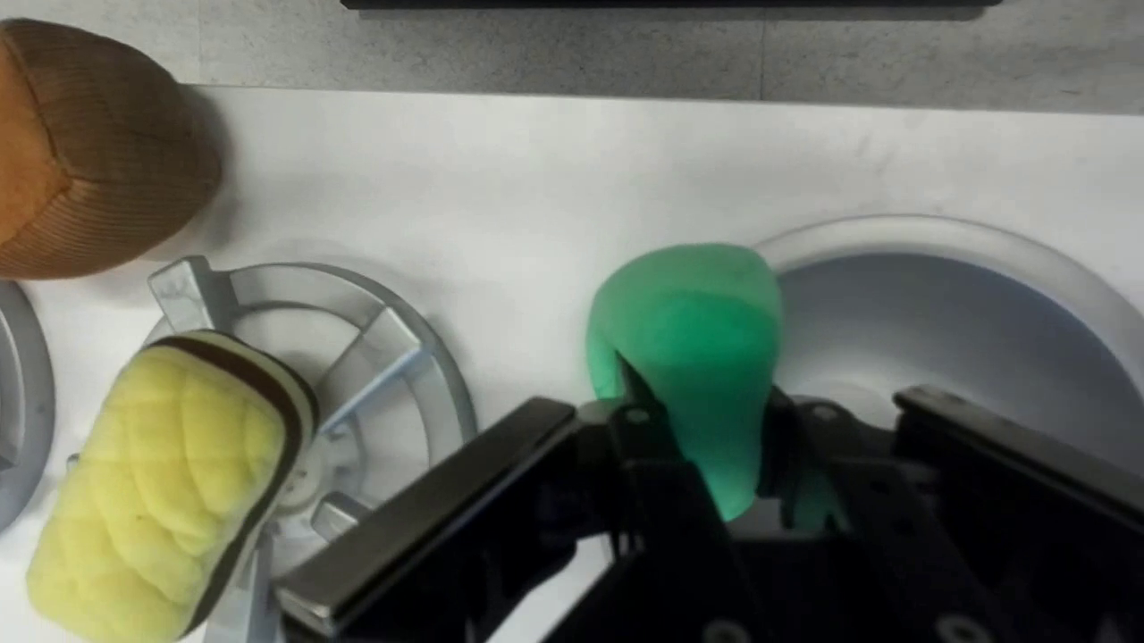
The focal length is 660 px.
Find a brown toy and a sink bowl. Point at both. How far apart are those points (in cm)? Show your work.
Brown toy: at (109, 159), depth ~ 19.6 cm
Sink bowl: at (931, 300), depth ~ 18.8 cm
Offset across the image ~ 24.5 cm
Depth offset = 19.6 - 18.8 = 0.8 cm
Distance = sqrt(offset across the image**2 + depth offset**2) = sqrt(24.5**2 + 0.8**2) = 24.5 cm
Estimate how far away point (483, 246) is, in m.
0.22
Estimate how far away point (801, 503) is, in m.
0.11
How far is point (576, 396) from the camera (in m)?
0.22
